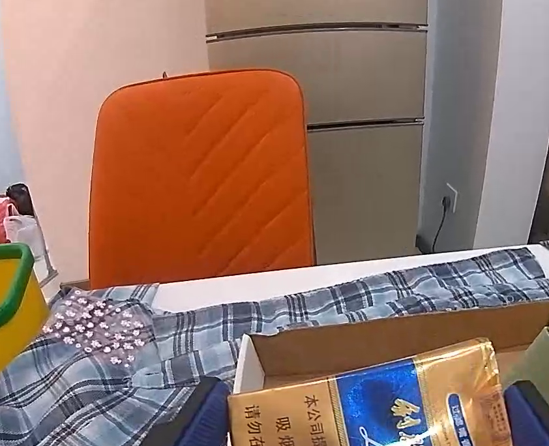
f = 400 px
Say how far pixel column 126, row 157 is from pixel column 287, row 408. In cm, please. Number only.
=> 55.0
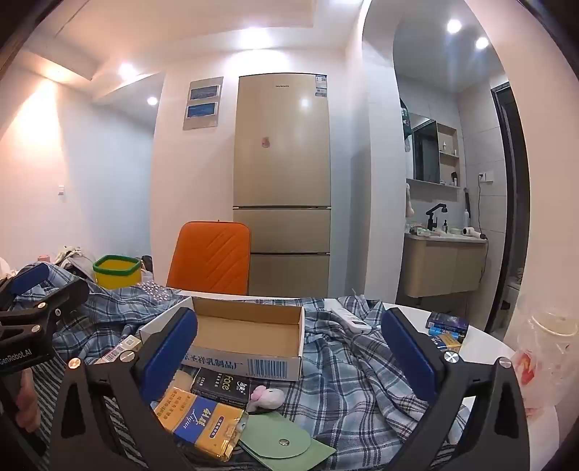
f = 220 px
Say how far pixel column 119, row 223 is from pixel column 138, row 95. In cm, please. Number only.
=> 181.1
